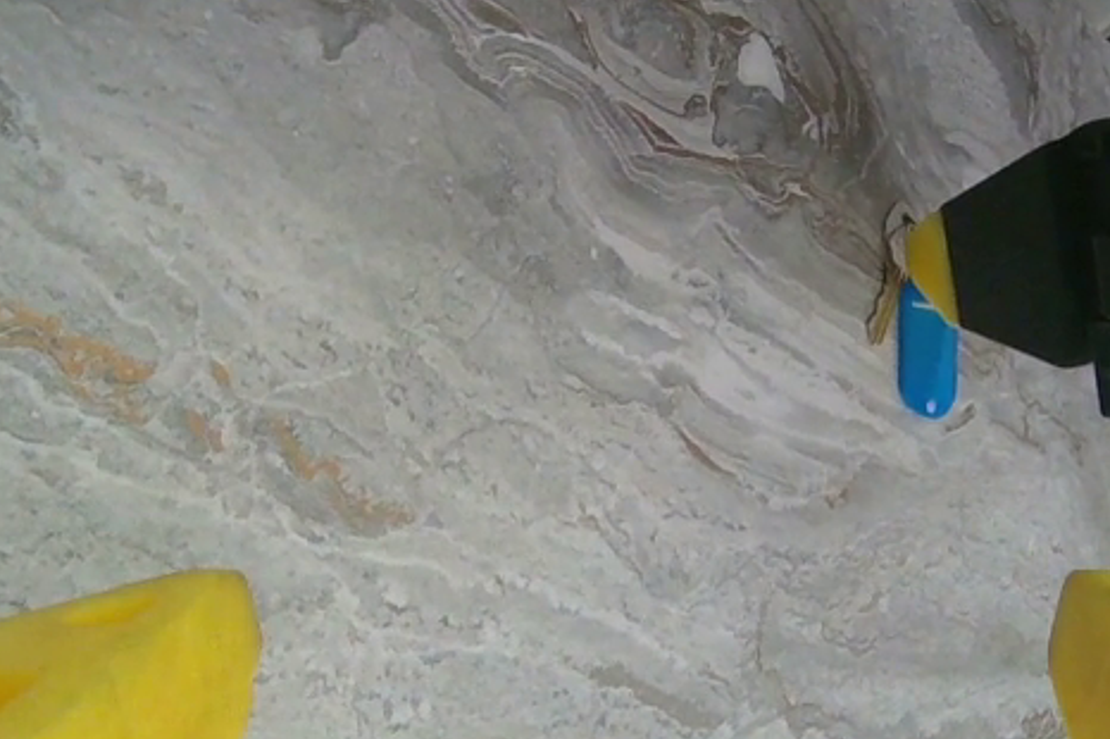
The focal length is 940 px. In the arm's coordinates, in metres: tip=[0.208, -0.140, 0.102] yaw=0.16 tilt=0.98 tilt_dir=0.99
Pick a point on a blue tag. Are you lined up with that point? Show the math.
Blue tag: pixel (927, 342)
Spot straight below the gripper: (267, 562)
Gap right in the image ≈ 0.212 m
Gap up in the image ≈ 0.057 m
Image right, in the arm's axes = (cos(yaw), sin(yaw)) = (cos(0.16), sin(0.16)) = (0.987, 0.159)
Image up, in the arm's axes = (-sin(yaw), cos(yaw)) = (-0.159, 0.987)
Move = gap right × image right + gap up × image up = 0.212 × (0.987, 0.159) + 0.057 × (-0.159, 0.987) = (0.200, 0.090) m
Target = tip + move = (0.208, -0.140) + (0.200, 0.090) = (0.408, -0.050) m
Length of the move = √(0.200² + 0.090²) = 0.219 m
Lined up (within 0.02 m)? 0.219 ≥ 0.02, so no
